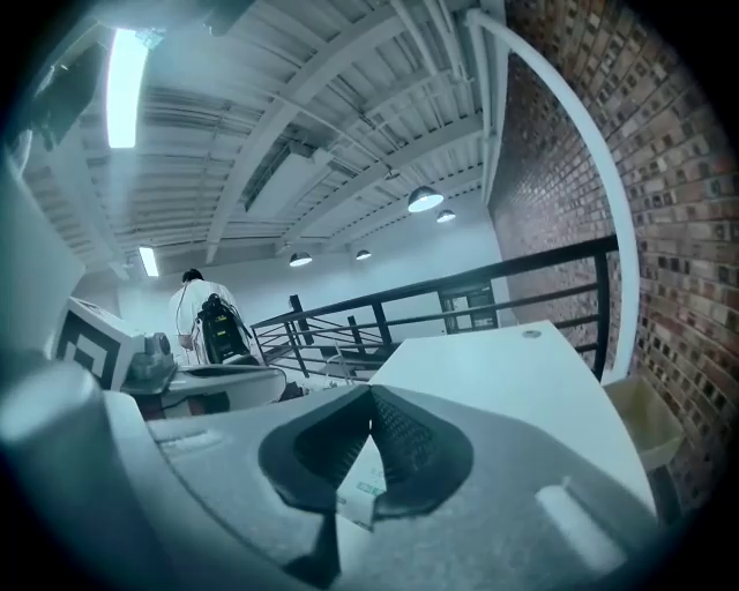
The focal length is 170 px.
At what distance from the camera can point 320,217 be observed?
3.38 metres

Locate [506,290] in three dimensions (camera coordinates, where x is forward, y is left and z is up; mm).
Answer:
(5099, -4616, 220)

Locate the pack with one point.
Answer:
(361, 478)

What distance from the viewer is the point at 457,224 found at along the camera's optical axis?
5168 millimetres

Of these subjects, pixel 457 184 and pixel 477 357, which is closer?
pixel 477 357

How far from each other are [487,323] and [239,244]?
8.21 meters

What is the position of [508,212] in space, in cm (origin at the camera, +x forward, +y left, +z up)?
(265.1, -263.7, 160.7)

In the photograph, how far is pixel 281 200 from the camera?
2251mm

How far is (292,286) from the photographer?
4.94m

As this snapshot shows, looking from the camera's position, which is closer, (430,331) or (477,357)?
(477,357)

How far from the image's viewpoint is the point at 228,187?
169.6 cm

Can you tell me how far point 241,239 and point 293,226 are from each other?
129.2cm

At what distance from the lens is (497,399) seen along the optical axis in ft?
0.95

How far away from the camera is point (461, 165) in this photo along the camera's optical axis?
3.09m

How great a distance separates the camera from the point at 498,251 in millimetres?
4809

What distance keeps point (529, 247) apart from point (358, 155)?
2.99 m

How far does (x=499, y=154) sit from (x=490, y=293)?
477.0 cm

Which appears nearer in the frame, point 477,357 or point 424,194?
point 477,357
